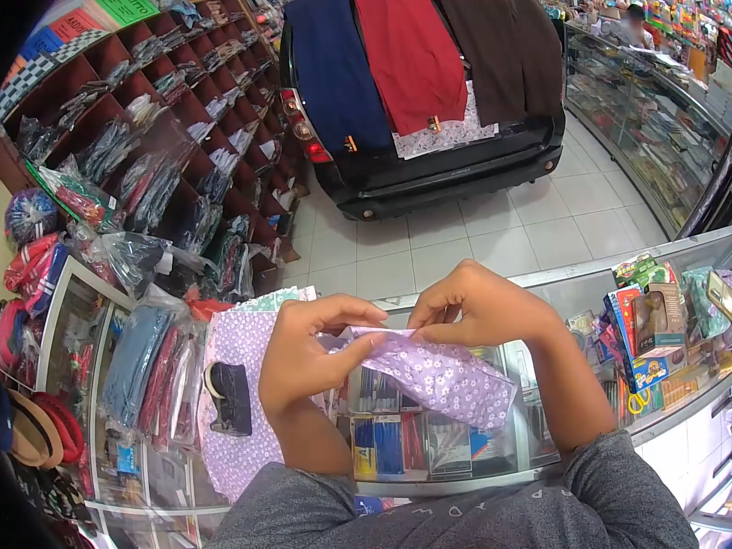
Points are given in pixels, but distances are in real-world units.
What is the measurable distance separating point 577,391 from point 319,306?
0.281m

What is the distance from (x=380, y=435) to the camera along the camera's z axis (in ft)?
1.963

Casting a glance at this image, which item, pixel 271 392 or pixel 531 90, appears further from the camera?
pixel 531 90

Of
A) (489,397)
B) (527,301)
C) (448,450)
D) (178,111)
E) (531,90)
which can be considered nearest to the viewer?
(527,301)

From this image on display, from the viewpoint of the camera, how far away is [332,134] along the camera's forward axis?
1.162m

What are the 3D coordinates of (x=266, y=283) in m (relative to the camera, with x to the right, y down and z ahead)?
(-0.700, 0.062, 1.880)

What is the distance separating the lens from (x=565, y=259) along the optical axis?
138.3cm

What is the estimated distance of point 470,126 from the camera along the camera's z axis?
108.8 cm

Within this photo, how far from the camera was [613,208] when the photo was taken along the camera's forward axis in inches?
55.79

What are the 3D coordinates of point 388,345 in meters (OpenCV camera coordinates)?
(0.023, 0.074, 0.286)

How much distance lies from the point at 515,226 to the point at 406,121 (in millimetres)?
1062

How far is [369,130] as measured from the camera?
112.3 cm

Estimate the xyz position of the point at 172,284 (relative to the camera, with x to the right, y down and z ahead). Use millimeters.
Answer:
(-847, 47, 1009)

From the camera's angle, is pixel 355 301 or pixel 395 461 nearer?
pixel 355 301

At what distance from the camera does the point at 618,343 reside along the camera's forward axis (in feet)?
0.993

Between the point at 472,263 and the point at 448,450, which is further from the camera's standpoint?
the point at 448,450

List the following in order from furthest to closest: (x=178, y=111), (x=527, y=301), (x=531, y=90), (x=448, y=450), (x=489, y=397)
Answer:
(x=178, y=111) → (x=531, y=90) → (x=448, y=450) → (x=489, y=397) → (x=527, y=301)

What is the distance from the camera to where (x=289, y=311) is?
9.14 inches

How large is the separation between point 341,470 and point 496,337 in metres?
0.301

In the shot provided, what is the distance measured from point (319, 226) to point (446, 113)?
1.488m

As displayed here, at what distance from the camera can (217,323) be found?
634mm

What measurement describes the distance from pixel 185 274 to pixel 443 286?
49.22 inches

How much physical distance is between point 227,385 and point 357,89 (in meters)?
1.116
